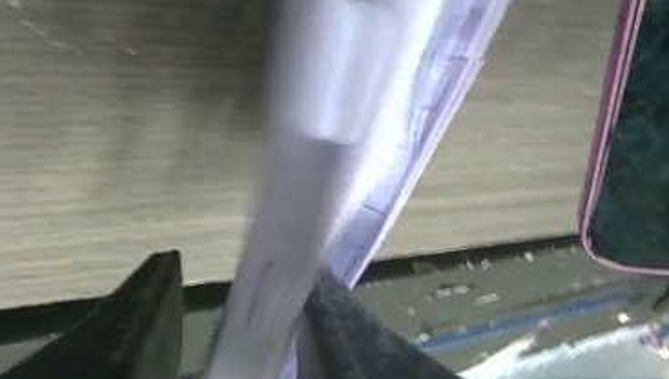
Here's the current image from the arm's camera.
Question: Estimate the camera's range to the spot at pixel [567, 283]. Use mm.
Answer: 391 millimetres.

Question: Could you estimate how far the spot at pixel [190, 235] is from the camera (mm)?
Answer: 202 millimetres.

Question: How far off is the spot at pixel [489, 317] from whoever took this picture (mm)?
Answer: 376 millimetres.

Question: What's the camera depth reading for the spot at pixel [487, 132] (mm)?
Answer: 235 millimetres.

